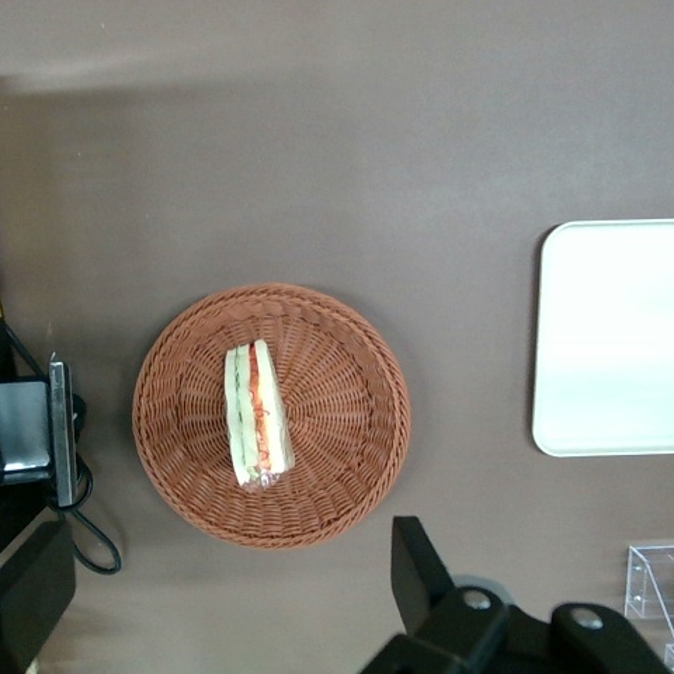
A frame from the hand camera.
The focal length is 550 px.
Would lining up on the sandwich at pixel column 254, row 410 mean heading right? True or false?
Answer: false
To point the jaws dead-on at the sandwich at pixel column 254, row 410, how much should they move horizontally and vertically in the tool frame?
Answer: left 1.3 inches and down 2.9 inches
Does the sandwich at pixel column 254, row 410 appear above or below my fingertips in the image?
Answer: above
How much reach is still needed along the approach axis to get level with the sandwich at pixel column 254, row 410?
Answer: about 14.3 inches
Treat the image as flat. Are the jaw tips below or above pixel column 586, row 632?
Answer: above
